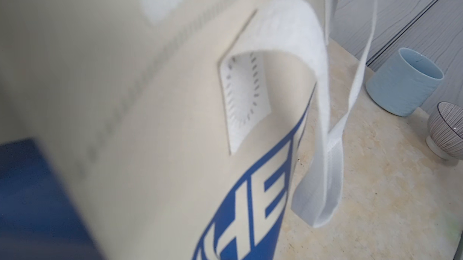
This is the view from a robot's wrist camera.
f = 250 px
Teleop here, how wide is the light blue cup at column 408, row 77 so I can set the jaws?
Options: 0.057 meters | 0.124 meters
0.124 meters
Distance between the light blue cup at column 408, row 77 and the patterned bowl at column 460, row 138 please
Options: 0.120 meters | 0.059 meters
0.120 meters
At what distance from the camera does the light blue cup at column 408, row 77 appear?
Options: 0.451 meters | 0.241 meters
0.451 meters
